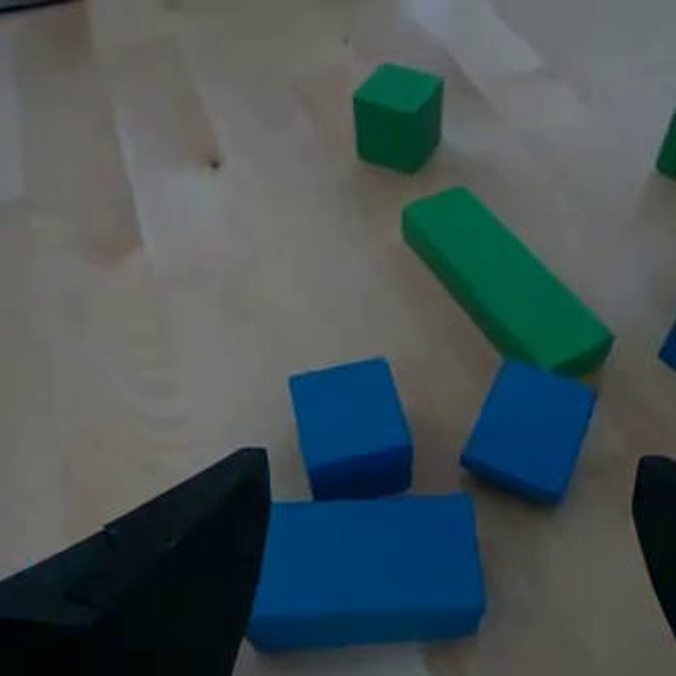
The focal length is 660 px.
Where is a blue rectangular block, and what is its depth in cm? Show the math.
Position in the image: (372, 569)
Opposite edges: (359, 502), (368, 642)
Size in pixels = sqrt((368 - 359)**2 + (642 - 502)**2) = 140 px
True size ~ 3.5 cm
Distance = focal length * true size / size in pixels = 660 * 3.5 / 140 = 16.5 cm
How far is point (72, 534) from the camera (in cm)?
19.4
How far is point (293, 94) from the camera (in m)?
0.324
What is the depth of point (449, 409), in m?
0.219
